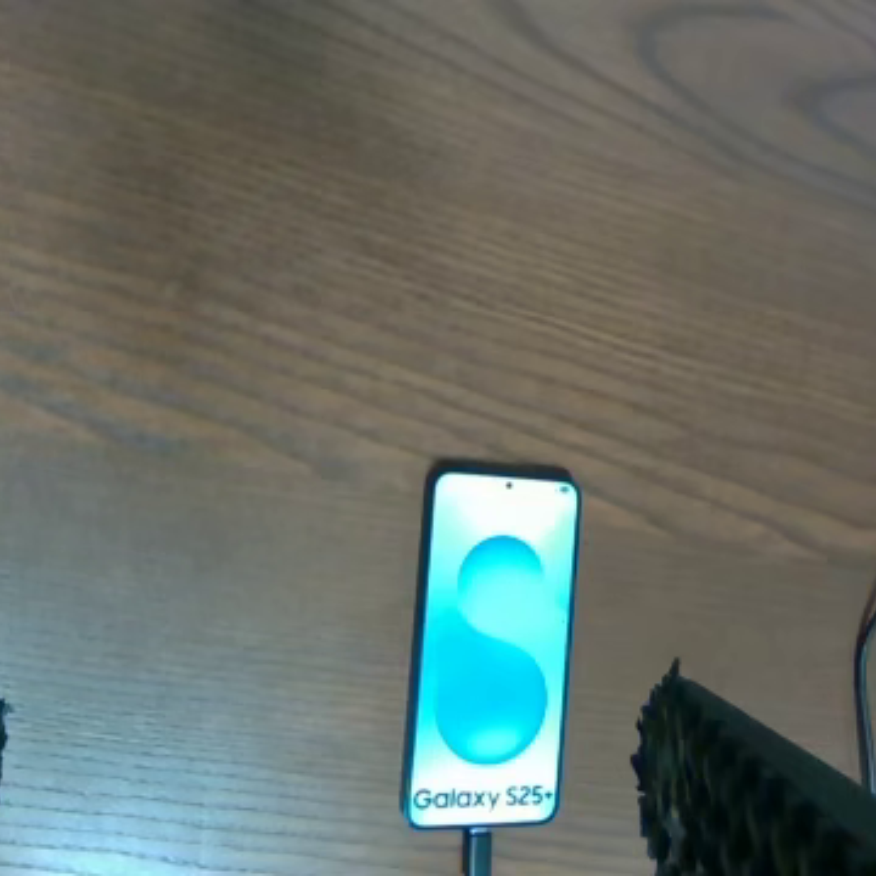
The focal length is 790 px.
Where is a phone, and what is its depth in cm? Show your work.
Position in the image: (502, 509)
Edge pixels: (477, 826), (505, 464)
Apparent size = sqrt((505 - 477)^2 + (826 - 464)^2) = 363 px
True size: about 15.9 cm
Depth = focal length * true size / apparent size = 790 * 15.9 / 363 = 34.6 cm
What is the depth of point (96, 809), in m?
0.308
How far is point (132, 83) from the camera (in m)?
0.319
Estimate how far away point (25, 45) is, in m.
0.308
